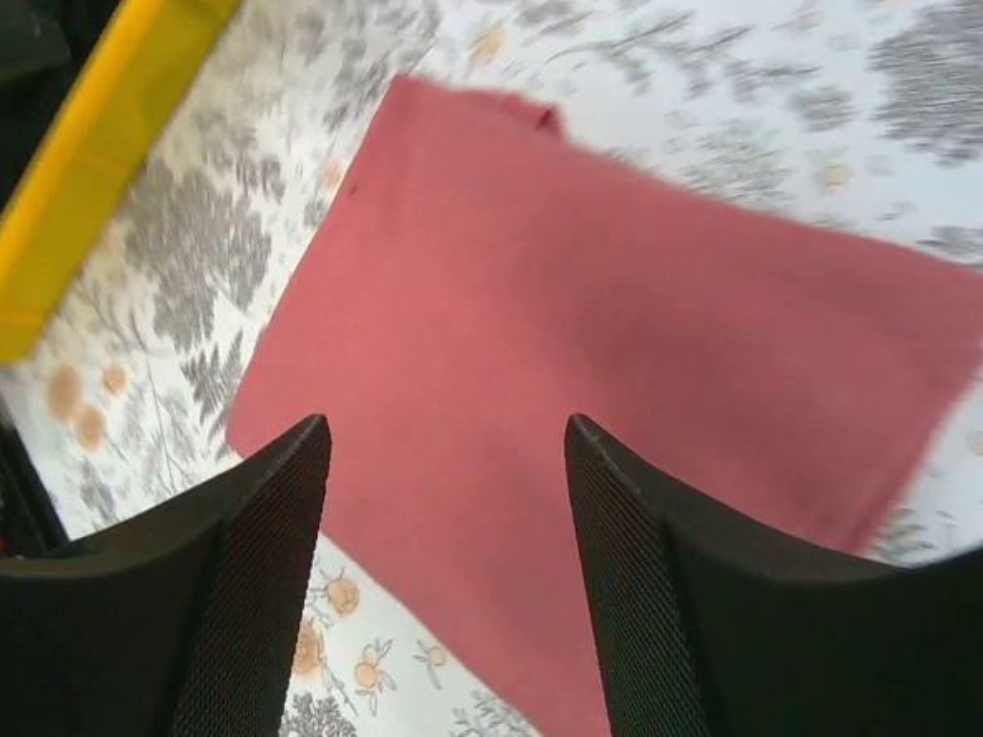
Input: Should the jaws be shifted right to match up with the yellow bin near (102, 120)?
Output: nope
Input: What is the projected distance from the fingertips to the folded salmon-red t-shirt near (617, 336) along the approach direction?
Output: about 8.5 centimetres
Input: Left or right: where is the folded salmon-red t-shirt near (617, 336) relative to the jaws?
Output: right
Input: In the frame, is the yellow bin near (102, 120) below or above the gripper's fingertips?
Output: above
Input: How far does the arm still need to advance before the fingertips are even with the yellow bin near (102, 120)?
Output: about 27.2 centimetres
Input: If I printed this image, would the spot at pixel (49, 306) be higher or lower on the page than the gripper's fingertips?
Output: higher
